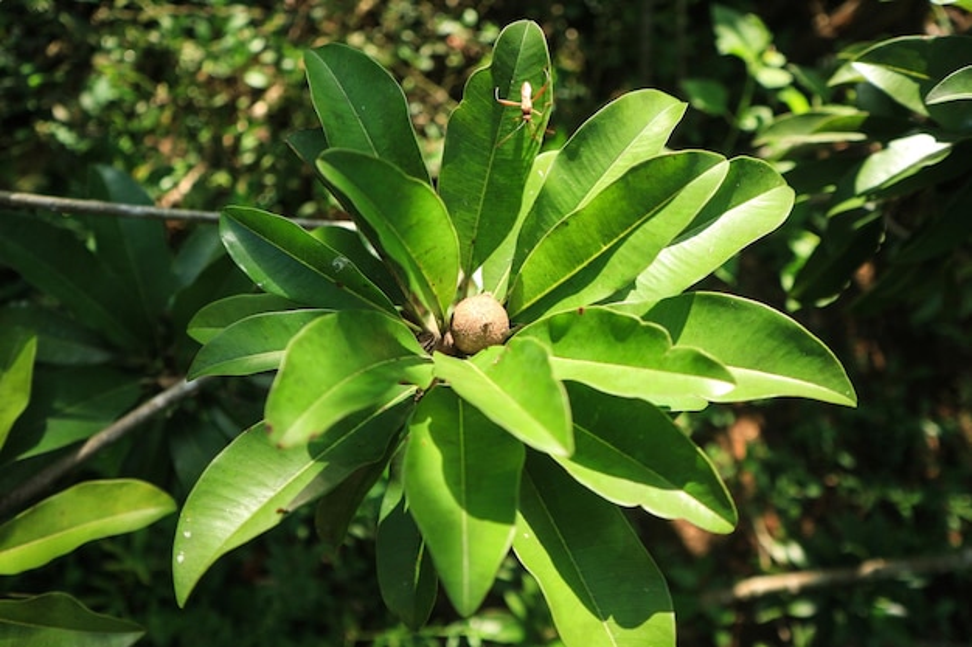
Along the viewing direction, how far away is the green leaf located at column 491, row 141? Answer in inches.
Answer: 16.4 inches
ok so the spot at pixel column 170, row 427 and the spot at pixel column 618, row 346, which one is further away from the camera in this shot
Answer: the spot at pixel column 170, row 427
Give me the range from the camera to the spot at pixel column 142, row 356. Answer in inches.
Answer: 22.4 inches
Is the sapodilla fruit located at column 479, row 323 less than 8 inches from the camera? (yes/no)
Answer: no
